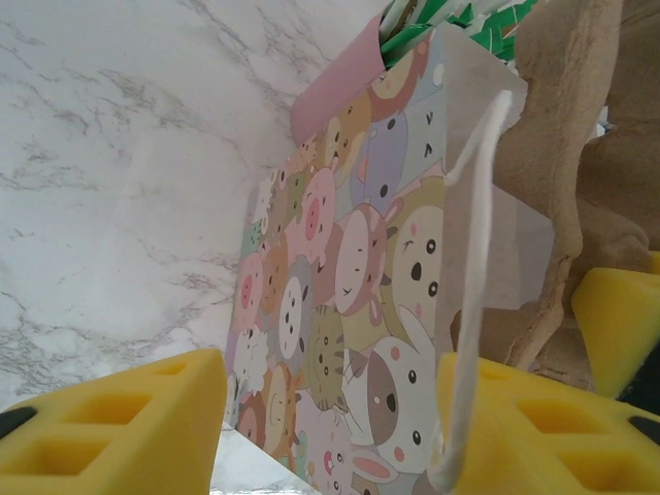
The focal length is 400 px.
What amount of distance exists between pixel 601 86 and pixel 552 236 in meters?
0.042

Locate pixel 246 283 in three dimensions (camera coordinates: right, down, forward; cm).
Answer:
(-7.1, 3.2, 35.3)

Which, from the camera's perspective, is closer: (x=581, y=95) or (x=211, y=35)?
(x=581, y=95)

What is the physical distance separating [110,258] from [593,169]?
13.20 inches

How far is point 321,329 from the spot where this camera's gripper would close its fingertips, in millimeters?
124

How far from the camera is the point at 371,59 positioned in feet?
1.011

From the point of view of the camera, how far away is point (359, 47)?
0.323 meters

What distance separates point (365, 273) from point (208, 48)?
32.9 cm

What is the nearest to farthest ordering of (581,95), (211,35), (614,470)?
1. (614,470)
2. (581,95)
3. (211,35)

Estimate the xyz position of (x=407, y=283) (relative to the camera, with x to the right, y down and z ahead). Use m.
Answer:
(0.031, 0.014, 0.157)

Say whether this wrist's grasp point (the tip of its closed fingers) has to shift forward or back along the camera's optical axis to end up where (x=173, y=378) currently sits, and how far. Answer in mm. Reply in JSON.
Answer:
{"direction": "back", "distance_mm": 20}

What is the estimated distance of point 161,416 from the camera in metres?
0.063

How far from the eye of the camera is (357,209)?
20.3 centimetres

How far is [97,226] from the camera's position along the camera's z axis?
12.90 inches

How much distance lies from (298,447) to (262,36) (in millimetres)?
403

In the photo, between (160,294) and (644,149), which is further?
(160,294)

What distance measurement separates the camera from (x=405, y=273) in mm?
159

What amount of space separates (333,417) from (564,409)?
144 millimetres

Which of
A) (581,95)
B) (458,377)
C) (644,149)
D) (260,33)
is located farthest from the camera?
(260,33)

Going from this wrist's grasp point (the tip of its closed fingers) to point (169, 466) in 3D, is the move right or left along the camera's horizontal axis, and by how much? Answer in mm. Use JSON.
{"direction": "left", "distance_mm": 27}

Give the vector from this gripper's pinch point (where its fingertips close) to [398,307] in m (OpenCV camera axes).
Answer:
(0.027, -0.005, 0.065)

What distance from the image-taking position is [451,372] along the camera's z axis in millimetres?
85

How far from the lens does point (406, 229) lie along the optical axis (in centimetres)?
16.4

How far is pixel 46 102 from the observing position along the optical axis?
1.059 ft

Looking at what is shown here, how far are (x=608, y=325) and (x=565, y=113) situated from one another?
59 mm

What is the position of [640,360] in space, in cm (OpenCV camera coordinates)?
(7.6, 2.8, 9.6)
